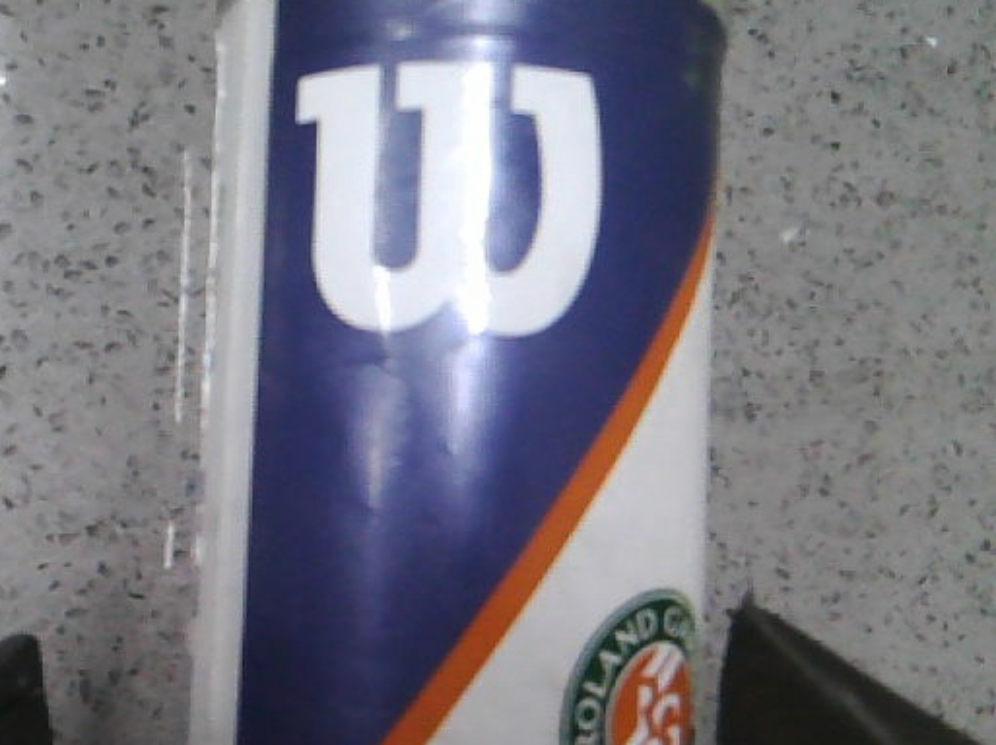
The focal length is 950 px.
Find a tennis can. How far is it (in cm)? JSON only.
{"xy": [445, 633], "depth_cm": 9.7}
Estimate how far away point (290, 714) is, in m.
0.10
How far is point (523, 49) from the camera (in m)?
0.10
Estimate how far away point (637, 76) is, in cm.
10.3
